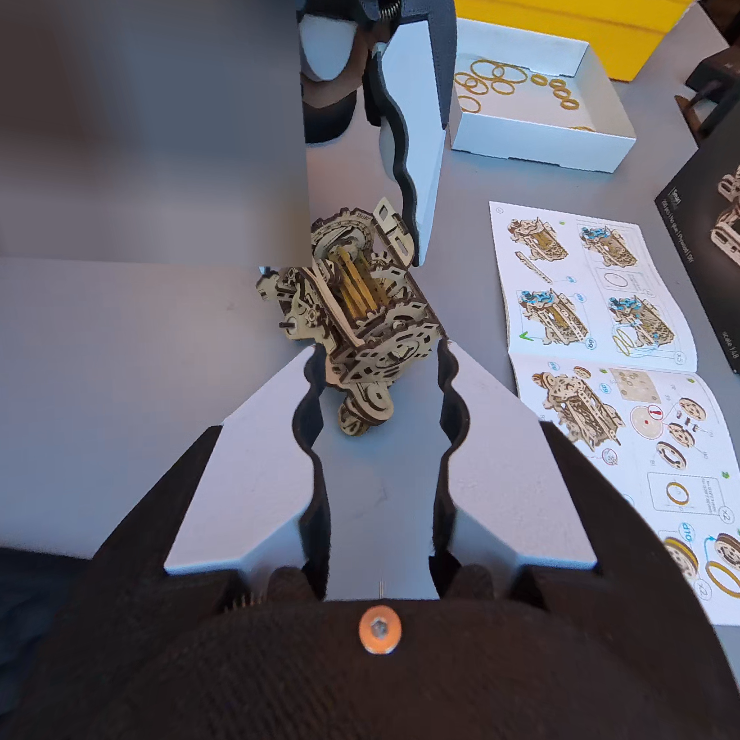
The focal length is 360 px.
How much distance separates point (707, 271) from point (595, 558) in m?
0.34

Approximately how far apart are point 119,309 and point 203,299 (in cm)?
4.8

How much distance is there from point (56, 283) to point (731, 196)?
0.48 metres

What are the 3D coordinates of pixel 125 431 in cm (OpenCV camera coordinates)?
(-12.9, 3.3, 19.9)

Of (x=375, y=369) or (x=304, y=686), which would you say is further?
(x=375, y=369)

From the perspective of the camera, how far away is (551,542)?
0.207 ft

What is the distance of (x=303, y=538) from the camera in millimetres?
71

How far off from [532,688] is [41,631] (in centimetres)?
18.6

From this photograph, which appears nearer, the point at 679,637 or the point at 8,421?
the point at 679,637

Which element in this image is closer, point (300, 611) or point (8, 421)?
point (300, 611)

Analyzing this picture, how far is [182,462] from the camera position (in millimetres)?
84

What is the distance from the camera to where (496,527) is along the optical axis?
66 millimetres

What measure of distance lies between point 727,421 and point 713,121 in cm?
37.5

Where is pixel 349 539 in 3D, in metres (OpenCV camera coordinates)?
(-0.009, 0.086, 0.183)

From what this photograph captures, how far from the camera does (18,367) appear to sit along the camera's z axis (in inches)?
8.26

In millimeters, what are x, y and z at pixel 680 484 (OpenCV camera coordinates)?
(188, 68, 208)

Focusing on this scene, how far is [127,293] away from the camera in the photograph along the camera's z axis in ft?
0.78

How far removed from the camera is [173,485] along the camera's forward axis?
0.257ft

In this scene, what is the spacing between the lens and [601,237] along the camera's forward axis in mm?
307

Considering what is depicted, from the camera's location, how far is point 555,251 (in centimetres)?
29.4

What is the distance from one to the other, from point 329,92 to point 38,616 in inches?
10.81
